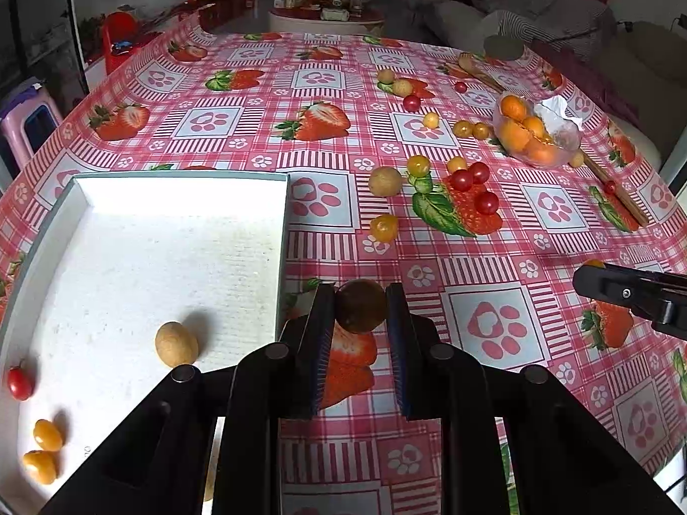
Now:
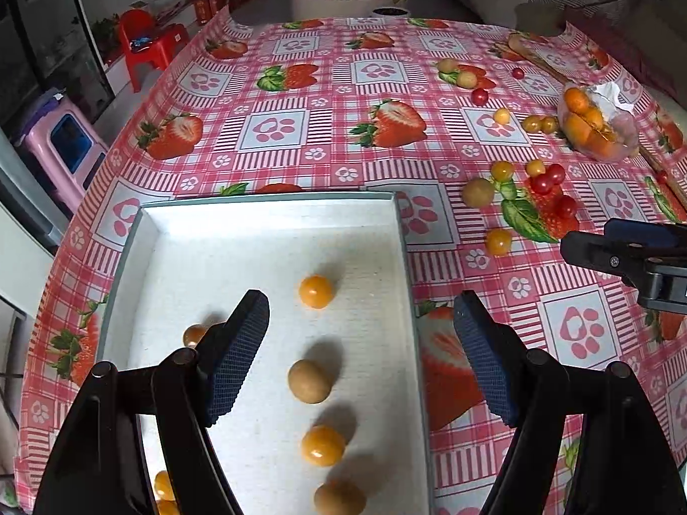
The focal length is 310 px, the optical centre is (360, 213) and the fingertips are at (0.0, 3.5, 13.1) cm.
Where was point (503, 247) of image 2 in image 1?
[387, 231]
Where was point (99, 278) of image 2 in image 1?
[32, 233]
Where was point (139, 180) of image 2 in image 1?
[84, 155]
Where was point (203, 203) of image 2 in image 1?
[125, 173]
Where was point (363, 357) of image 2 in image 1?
[234, 330]
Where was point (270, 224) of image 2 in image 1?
[178, 199]
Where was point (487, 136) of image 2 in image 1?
[411, 137]
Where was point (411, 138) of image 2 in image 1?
[332, 134]
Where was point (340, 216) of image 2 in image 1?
[239, 194]
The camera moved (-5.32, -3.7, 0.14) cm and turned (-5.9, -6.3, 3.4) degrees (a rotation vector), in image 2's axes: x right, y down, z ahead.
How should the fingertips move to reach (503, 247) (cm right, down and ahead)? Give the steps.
Same point in image 1: (387, 231)
Lens distortion: too large to triangulate
Depth by eye ≈ 21.7 cm
Right of the camera ≈ 10.8 cm
Down from the camera ≈ 2.6 cm
Offset = (right, down, depth) − fingertips = (10.8, 2.6, 21.7) − (0.0, 3.5, 13.1) = (10.8, -0.9, 8.6) cm
Would closing now pinch that exact spot? no
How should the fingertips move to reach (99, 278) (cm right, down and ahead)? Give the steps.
Same point in image 1: (32, 233)
Lens distortion: significant, but it mostly cancels in the depth
Without the rotation = (32, 233) rotated by (5.9, 6.3, -3.4) degrees = (99, 217)
Shift in y = 217 − 278 = -61 px
Pixels from centre = 217 − 213 = 4 px
Depth = (focal length × move down − pixels from centre × move ahead) / shift = (310 × (-3.7) − 4 × 0.14) / (-61) = (-1147 − 0.56) / (-61) = -1147.56 / (-61) = 18.8 cm
Right of the camera ≈ -22.2 cm
Down from the camera ≈ 5.5 cm
Offset = (right, down, depth) − fingertips = (-22.2, 5.5, 18.8) − (0.0, 3.5, 13.1) = (-22.2, 2.0, 5.7) cm
Would closing now pinch that exact spot? no
